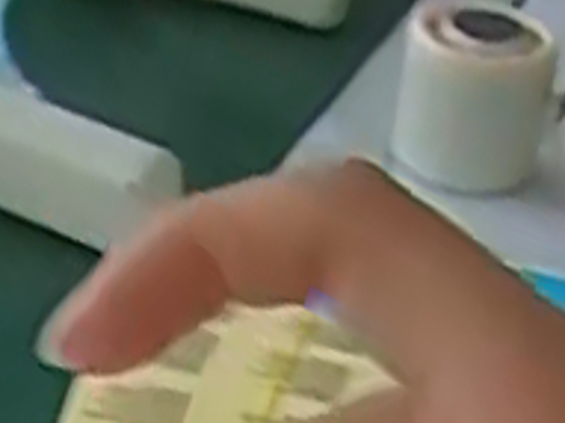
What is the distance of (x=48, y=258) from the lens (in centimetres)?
63.3

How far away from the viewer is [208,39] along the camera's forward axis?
2.674ft

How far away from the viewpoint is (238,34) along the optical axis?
807mm

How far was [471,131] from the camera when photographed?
62.9 centimetres

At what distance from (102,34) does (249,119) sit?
83 mm

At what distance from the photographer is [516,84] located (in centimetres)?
61.6

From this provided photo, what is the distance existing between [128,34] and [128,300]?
62.1 cm

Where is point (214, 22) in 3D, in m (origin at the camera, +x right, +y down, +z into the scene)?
(-0.032, -0.090, 0.807)

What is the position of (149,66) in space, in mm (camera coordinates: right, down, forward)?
(-65, -71, 831)

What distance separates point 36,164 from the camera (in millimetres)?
603

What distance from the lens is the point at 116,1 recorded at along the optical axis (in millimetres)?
822

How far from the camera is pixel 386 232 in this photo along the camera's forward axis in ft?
0.672

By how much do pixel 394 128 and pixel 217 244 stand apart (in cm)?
44.0

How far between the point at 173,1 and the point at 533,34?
0.243m

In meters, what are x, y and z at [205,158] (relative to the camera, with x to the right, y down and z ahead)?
(-0.038, -0.027, 0.849)

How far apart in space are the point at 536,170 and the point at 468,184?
0.089 feet

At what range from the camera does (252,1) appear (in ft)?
2.608
